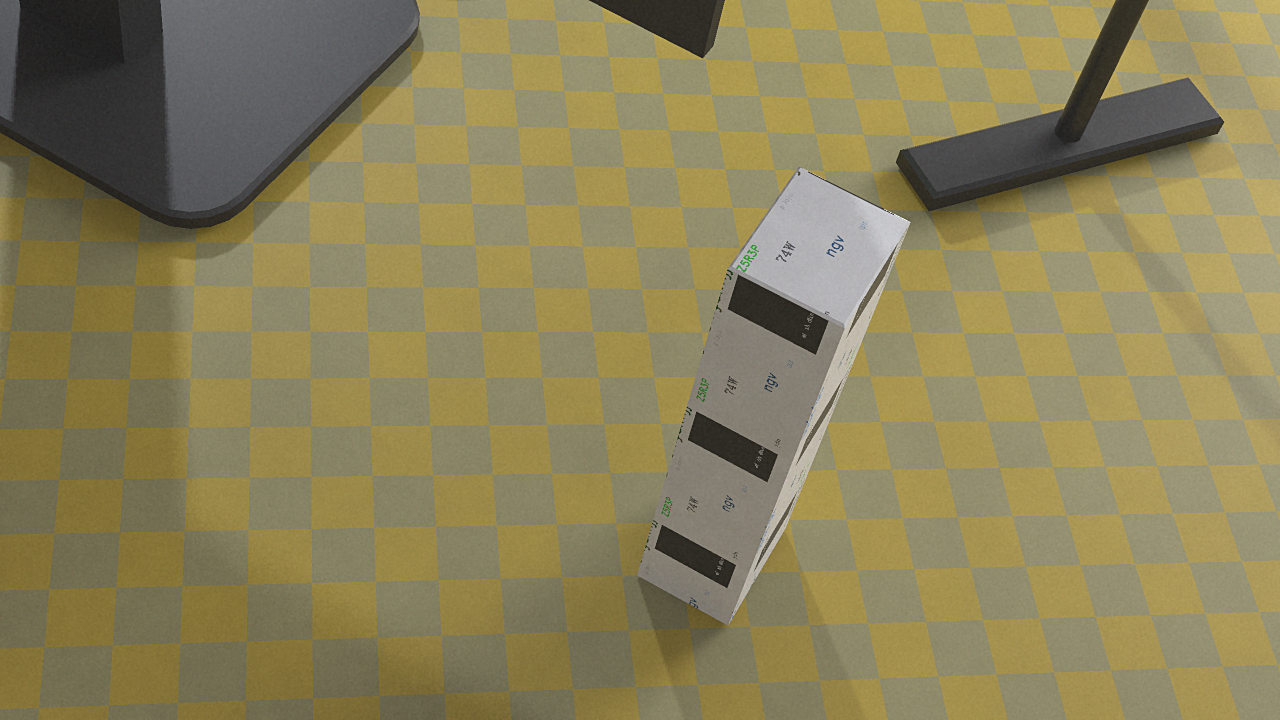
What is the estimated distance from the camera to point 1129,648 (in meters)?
0.682

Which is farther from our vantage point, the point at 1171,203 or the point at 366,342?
the point at 1171,203

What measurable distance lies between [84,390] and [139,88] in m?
0.147

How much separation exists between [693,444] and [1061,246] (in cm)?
27.4

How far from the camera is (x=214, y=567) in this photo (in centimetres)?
64.5

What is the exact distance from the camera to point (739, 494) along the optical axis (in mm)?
602

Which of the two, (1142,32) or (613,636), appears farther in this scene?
(1142,32)

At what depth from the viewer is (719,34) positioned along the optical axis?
2.778 feet

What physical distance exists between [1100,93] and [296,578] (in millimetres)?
404

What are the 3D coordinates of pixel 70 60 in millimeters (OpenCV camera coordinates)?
(-237, -125, 764)

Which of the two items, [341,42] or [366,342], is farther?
[341,42]

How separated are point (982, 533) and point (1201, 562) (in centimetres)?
8.7

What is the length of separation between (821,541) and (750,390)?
0.477 ft

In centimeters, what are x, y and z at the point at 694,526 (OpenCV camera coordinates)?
(1.9, 5.7, 62.8)

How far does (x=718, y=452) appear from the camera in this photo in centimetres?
59.1

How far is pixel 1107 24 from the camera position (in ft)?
2.529

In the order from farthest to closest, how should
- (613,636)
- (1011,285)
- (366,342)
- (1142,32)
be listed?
(1142,32) > (1011,285) > (366,342) > (613,636)

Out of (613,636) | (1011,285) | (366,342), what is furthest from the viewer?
(1011,285)

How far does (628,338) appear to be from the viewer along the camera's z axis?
2.406 feet

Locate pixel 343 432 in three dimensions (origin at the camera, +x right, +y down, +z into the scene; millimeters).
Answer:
(-111, 27, 687)

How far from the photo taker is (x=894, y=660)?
664 mm

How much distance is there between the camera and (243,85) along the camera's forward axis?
77.0 centimetres

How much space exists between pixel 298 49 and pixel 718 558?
0.307 metres
